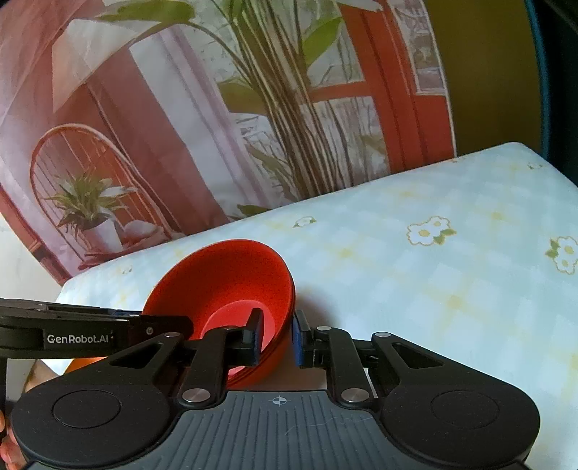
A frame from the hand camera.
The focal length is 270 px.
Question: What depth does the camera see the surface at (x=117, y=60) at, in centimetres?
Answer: ~27.9cm

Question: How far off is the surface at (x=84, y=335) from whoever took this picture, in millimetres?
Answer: ~112mm

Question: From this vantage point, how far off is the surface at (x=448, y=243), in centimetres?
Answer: ~20.0cm

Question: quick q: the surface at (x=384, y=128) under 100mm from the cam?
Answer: No

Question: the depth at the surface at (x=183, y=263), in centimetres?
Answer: ~19.5cm

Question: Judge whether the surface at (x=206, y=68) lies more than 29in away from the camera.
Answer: No

